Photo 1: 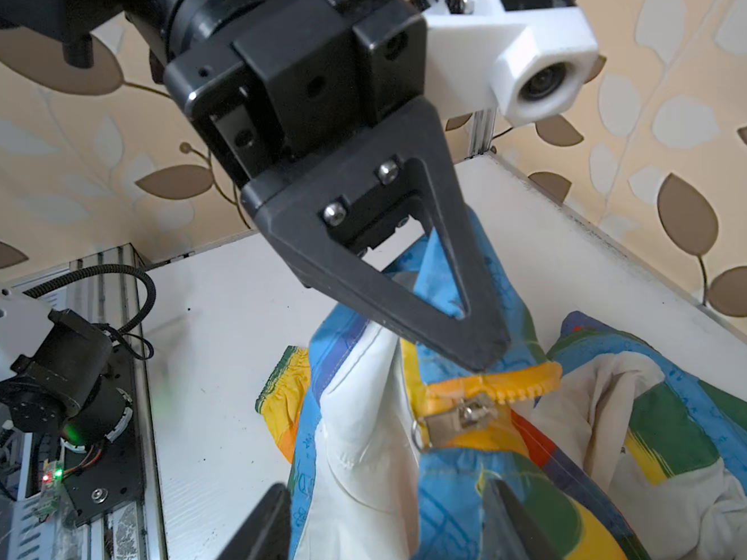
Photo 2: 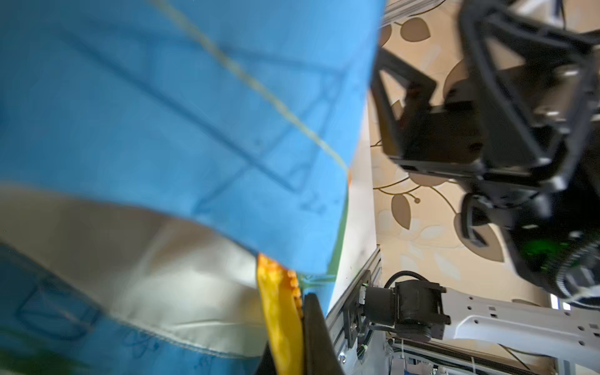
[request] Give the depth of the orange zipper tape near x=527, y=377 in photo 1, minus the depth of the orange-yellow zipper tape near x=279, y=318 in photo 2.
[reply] 57 mm
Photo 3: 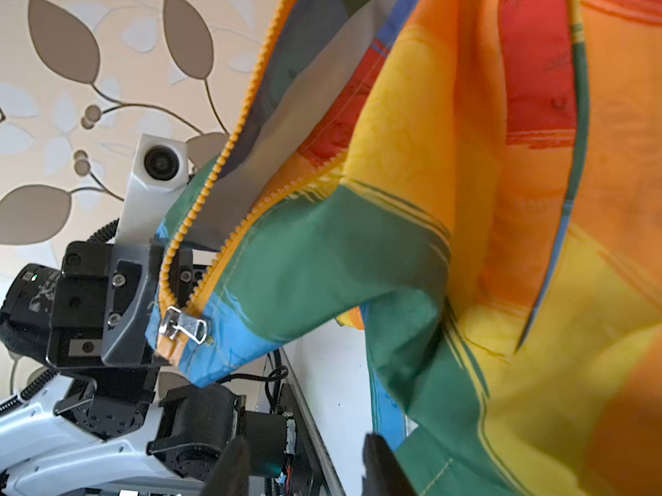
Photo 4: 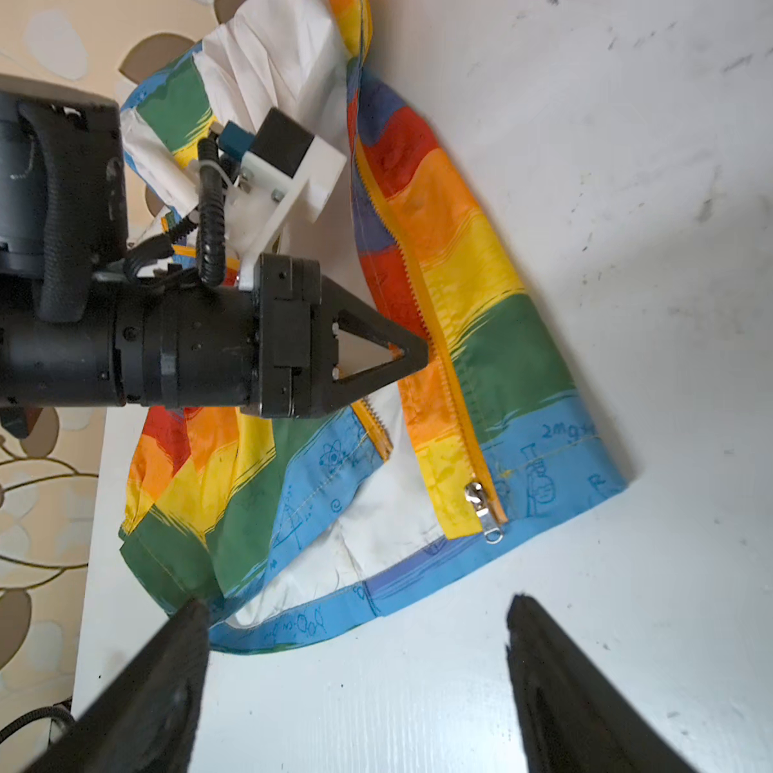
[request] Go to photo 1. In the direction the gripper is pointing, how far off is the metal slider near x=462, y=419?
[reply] 31 mm
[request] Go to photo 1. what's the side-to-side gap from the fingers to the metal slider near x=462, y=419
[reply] Right: 26 mm
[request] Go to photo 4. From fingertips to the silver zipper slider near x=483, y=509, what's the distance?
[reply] 140 mm
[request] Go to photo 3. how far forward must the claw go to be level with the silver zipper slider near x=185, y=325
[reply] 66 mm
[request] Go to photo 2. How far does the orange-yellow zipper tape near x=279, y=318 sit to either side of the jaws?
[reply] Left: 6 mm
